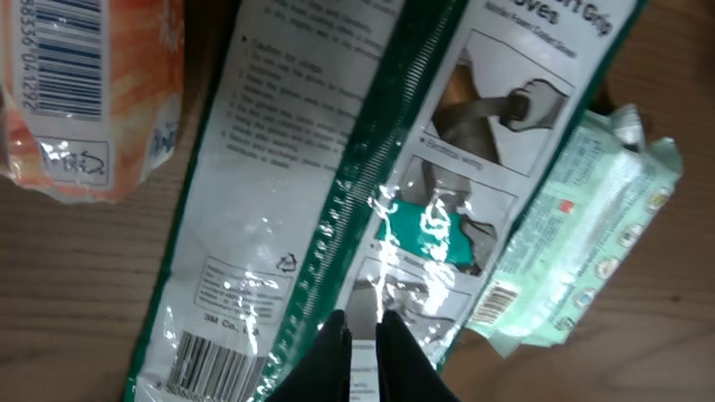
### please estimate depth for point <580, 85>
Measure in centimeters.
Approx. 13.8cm.

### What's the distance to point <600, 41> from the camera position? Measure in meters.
Approx. 0.132m.

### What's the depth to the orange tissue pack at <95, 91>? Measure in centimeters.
Approx. 7.8cm.

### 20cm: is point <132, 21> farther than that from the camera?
No.

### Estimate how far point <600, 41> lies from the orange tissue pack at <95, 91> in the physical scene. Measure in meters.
Approx. 0.159m.

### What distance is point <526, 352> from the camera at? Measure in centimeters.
Approx. 22.4cm.

